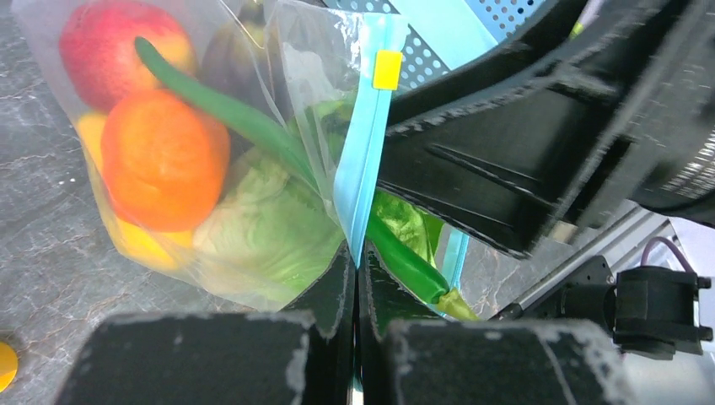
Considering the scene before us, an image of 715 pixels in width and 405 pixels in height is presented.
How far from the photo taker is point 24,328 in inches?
10.07

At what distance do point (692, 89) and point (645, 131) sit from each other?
0.015 m

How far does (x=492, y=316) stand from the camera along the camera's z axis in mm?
427

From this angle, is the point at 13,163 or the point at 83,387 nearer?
the point at 83,387

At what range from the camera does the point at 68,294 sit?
0.270 metres

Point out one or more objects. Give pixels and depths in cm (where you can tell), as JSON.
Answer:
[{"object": "round red fruit", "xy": [110, 38]}, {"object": "thin teal zipper", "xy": [361, 169], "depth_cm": 13.2}, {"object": "long green pod", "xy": [244, 118]}]

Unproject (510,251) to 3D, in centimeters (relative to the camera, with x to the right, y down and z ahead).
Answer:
(5.5, 1.8, 13.6)

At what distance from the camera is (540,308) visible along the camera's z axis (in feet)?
1.475

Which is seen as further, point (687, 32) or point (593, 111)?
point (593, 111)

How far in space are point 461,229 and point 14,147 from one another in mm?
334

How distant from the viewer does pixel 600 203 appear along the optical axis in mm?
128

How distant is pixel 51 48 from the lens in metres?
0.296

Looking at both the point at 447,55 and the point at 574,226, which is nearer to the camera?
the point at 574,226

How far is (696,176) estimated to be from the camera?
0.128 m

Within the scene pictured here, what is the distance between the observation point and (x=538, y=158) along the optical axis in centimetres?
12.8

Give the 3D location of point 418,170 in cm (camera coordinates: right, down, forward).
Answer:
(2.1, -1.3, 14.1)

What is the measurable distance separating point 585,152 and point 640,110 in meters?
0.018

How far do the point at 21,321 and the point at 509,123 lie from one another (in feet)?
1.113
